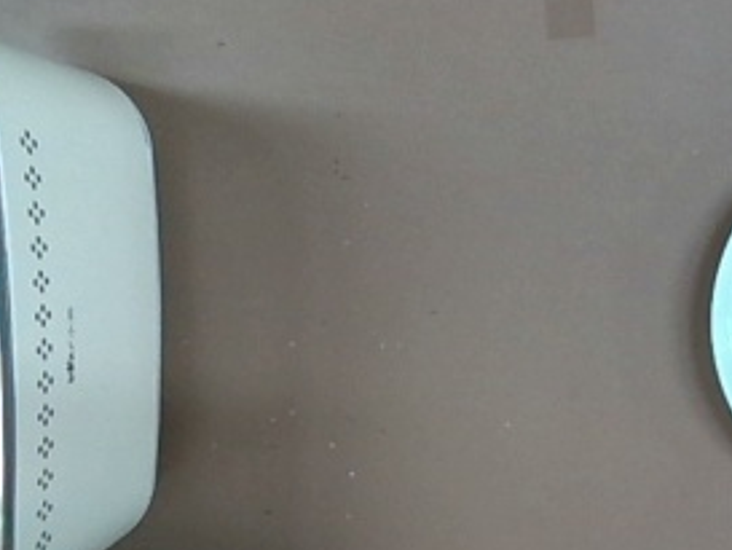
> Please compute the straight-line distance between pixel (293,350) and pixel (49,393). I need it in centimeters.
15.7 cm
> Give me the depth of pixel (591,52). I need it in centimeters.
52.7 cm
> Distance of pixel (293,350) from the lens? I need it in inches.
21.9 in
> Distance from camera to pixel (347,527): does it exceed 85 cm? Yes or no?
No
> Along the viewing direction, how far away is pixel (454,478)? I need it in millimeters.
547 mm
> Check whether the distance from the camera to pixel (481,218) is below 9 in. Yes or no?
No
